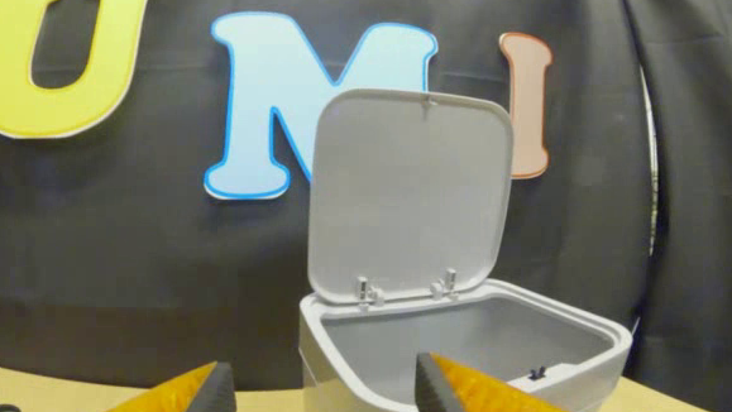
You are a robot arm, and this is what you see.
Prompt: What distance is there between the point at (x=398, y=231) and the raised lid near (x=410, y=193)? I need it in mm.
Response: ~42 mm

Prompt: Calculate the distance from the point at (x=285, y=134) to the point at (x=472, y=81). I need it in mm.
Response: ~403 mm

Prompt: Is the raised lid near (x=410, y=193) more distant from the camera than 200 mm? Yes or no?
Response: Yes

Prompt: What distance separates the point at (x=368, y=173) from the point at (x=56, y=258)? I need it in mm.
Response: ~523 mm

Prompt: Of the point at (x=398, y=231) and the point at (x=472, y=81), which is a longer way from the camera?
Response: The point at (x=472, y=81)

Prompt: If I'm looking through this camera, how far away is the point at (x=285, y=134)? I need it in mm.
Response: ~615 mm

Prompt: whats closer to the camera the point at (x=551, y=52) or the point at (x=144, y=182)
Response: The point at (x=144, y=182)

